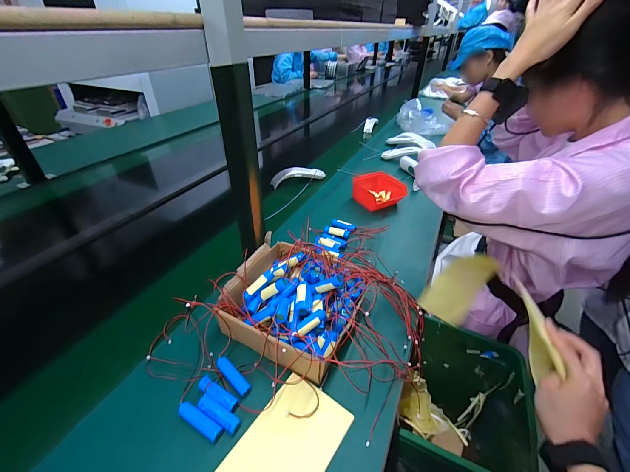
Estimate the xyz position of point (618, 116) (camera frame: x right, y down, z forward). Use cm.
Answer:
(51.1, -20.2, 47.7)

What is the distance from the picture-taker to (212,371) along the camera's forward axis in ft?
1.450

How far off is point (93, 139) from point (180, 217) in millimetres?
608

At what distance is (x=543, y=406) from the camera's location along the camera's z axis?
37.0 centimetres

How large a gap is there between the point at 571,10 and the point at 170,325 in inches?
33.05

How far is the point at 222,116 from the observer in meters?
0.457

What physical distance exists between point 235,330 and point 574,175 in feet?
1.924

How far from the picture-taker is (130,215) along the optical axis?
32.20 inches

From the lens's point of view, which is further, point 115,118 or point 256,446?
point 115,118

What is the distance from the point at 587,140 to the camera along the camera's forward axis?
50.7cm

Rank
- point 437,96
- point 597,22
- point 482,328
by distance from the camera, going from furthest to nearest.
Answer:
point 437,96 > point 482,328 > point 597,22

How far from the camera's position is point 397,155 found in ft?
3.726

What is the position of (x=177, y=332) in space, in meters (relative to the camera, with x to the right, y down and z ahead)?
(-0.245, 0.171, 0.503)

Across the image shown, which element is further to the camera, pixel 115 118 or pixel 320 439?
pixel 115 118

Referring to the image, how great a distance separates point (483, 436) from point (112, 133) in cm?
193.0

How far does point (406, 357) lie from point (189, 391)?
0.346m

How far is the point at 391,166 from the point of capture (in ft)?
3.683

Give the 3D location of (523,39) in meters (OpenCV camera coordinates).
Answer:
(0.358, -0.338, 0.486)

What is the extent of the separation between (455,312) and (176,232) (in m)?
1.758

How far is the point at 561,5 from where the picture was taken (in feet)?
1.473

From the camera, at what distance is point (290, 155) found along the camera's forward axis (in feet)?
8.822

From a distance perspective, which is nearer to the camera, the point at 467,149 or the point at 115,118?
the point at 467,149

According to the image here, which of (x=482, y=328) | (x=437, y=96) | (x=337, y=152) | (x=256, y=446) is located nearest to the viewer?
(x=256, y=446)
